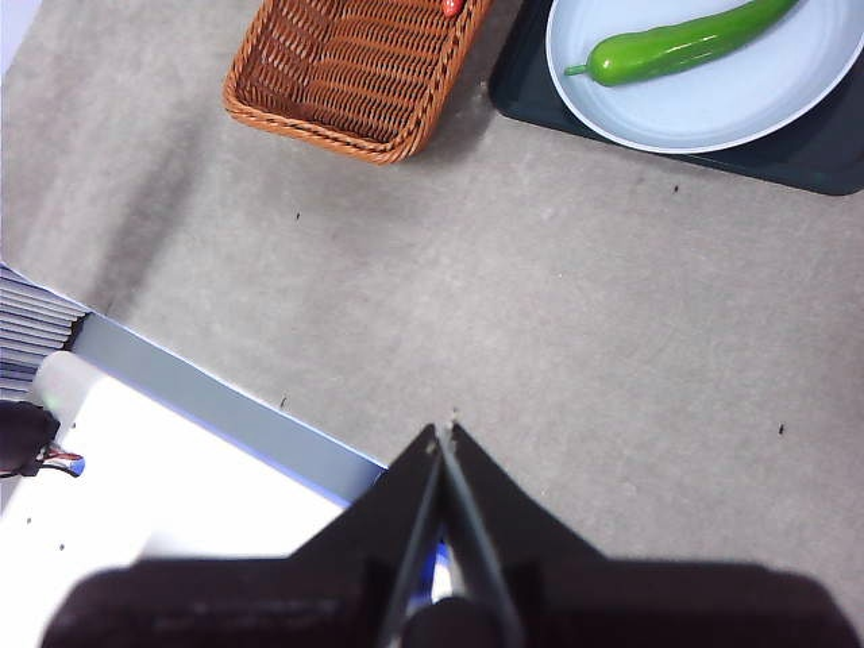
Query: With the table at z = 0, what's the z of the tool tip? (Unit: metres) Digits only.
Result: 0.287
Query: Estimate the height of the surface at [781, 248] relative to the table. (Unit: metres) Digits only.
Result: 0.000
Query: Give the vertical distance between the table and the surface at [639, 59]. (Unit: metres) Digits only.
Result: 0.034
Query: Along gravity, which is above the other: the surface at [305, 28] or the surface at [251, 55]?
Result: surface at [251, 55]
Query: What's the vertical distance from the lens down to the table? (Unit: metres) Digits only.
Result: 0.406
